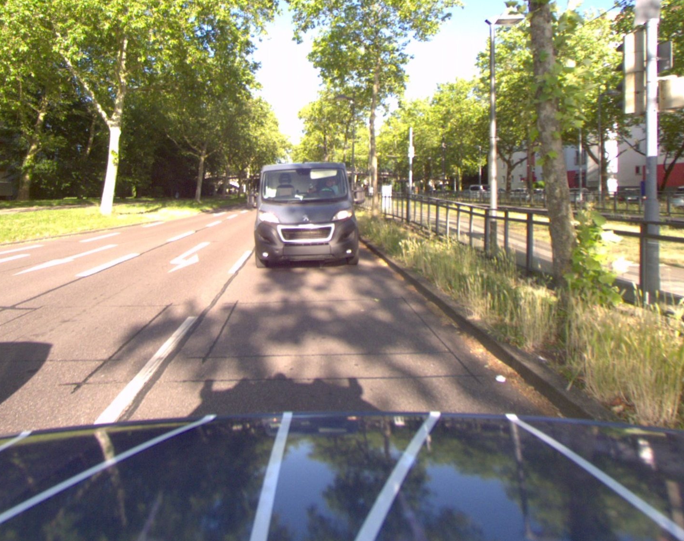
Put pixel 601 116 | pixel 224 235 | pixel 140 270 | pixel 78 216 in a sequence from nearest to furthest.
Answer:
pixel 140 270, pixel 224 235, pixel 78 216, pixel 601 116

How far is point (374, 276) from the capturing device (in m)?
8.44

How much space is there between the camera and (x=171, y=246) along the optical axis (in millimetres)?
13206

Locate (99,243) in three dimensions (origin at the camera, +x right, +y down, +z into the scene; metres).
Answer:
(-8.39, -0.87, 13.99)

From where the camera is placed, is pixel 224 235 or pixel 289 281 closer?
pixel 289 281

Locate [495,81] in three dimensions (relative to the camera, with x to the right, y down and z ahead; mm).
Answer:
(2700, -3415, 7837)

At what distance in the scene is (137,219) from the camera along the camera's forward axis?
21.1 m

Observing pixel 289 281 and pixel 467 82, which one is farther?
pixel 467 82

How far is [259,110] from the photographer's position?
39962 mm

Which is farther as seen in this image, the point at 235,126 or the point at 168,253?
the point at 235,126

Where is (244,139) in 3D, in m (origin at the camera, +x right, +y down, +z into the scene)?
(-12.14, -15.69, 49.86)

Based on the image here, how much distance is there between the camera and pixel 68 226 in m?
16.6

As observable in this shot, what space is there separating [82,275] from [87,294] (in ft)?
6.48

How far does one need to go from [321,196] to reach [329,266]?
2.12 metres

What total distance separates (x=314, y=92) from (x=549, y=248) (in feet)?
79.5

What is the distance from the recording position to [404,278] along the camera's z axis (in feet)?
25.0

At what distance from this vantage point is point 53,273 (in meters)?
8.96

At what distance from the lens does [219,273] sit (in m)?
8.96

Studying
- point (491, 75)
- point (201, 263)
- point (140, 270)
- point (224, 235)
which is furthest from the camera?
point (224, 235)

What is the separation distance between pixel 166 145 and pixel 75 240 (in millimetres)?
37993

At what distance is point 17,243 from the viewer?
1309cm

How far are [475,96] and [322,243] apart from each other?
4505 centimetres

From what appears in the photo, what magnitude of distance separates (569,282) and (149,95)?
26261 mm
